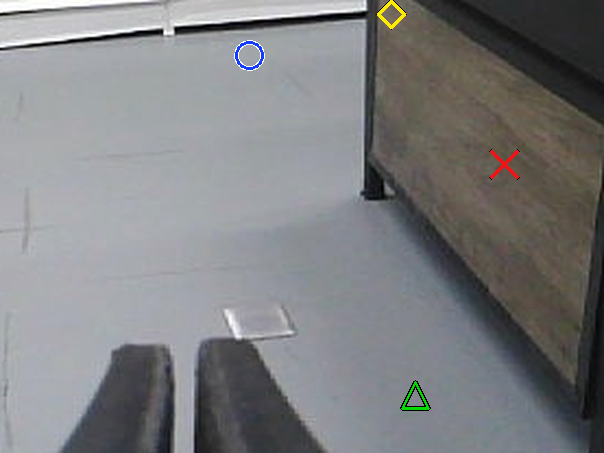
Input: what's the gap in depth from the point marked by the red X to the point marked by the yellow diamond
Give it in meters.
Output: 0.48
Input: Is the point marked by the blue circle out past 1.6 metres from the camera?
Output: Yep.
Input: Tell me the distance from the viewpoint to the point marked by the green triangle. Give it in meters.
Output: 1.86
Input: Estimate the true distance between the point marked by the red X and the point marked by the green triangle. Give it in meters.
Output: 0.41
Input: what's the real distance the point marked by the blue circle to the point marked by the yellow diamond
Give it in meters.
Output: 1.52
